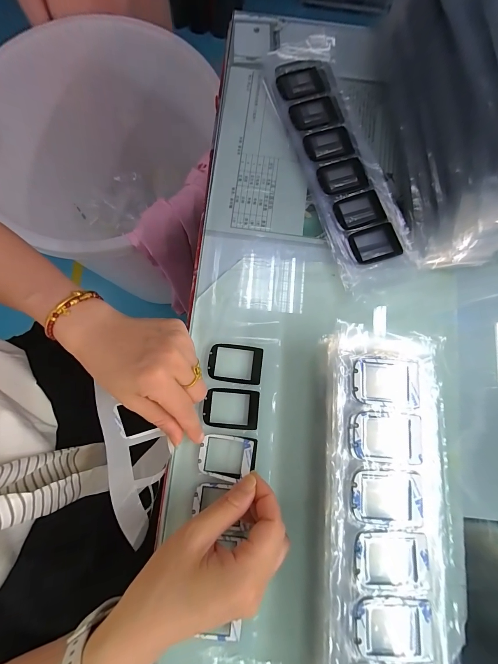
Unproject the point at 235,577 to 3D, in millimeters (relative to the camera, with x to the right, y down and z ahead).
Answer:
(-9, 152, 178)

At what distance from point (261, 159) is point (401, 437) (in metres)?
0.311

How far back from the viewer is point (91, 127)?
81.2 cm

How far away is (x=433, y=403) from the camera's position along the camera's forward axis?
223mm

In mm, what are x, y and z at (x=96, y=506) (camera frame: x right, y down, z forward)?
(-194, 221, 365)

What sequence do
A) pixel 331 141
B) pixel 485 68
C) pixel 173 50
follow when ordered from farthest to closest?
pixel 173 50, pixel 331 141, pixel 485 68

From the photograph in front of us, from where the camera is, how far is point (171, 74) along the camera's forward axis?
66.2cm

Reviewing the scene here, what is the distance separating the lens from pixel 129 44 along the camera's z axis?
609 millimetres

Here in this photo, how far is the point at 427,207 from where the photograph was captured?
290mm

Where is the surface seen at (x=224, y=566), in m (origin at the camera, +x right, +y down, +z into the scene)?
(-0.016, 0.149, 0.183)

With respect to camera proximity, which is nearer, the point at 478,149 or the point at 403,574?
the point at 403,574

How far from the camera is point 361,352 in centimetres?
23.0

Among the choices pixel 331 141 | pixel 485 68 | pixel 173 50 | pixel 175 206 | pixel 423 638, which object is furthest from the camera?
pixel 173 50

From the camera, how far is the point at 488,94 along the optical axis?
23.4cm

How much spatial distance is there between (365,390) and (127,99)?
3.035 ft

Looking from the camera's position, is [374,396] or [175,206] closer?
[374,396]

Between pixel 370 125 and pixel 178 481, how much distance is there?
0.442 metres

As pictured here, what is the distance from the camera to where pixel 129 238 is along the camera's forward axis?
497mm

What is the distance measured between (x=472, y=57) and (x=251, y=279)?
26.6 cm

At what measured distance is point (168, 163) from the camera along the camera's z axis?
911 millimetres

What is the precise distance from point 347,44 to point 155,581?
56.9 centimetres

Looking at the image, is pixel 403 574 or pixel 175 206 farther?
pixel 175 206

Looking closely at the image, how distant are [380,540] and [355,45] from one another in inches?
20.49
